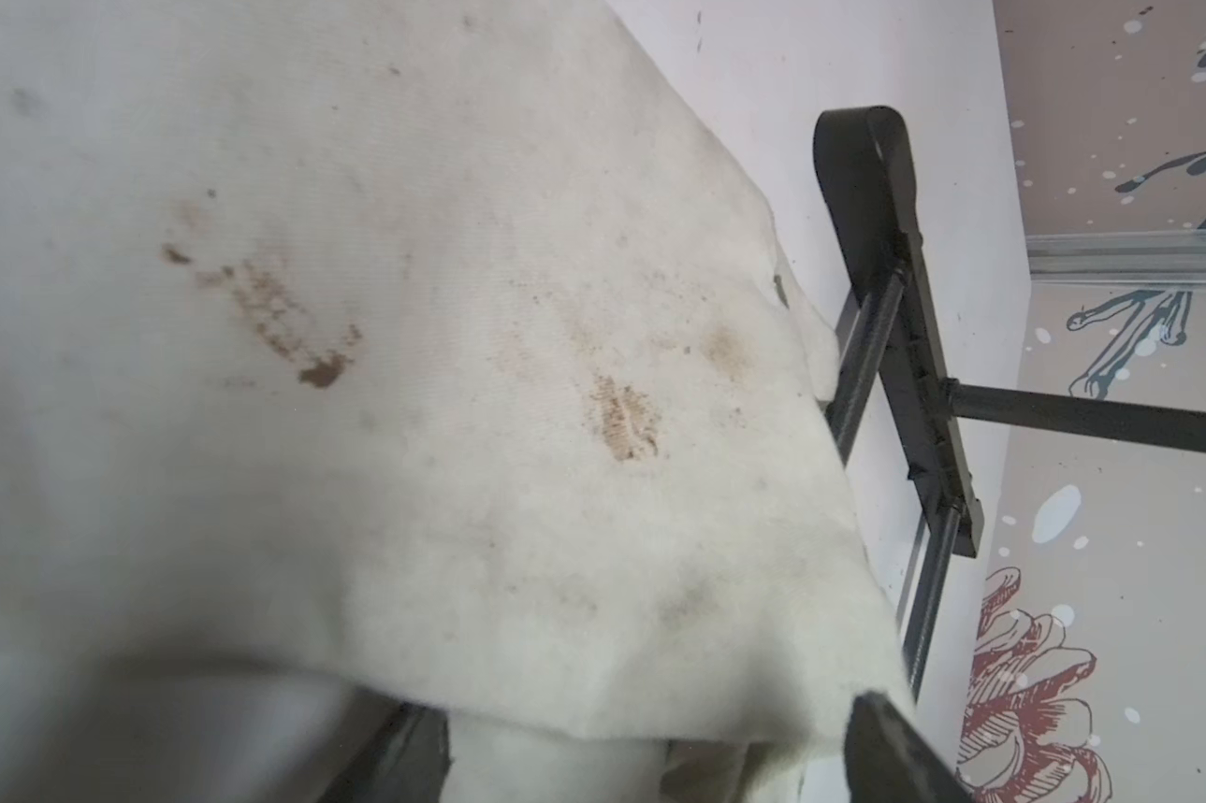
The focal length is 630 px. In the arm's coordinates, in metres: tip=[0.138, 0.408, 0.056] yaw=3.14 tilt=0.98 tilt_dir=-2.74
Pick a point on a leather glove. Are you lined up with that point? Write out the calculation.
Leather glove: at (225, 292)
Where the gripper would land if lowered vertically: (464, 624)
Offset right in the image ≈ -0.036 m
Offset up in the image ≈ 0.060 m
Image right, in the arm's axes = (cos(yaw), sin(yaw)) = (cos(3.14), sin(3.14)) = (-1.000, 0.002)
Image up, in the arm's axes = (-sin(yaw), cos(yaw)) = (-0.002, -1.000)
Move = offset right × image right + offset up × image up = -0.036 × (-1.000, 0.002) + 0.060 × (-0.002, -1.000) = (0.036, -0.060) m
Target = tip + move = (0.138, 0.408) + (0.036, -0.060) = (0.174, 0.348) m
Distance to move = √(0.036² + (-0.060)²) = 0.070 m
Lined up (within 0.02 m)? 0.070 ≥ 0.02, so no
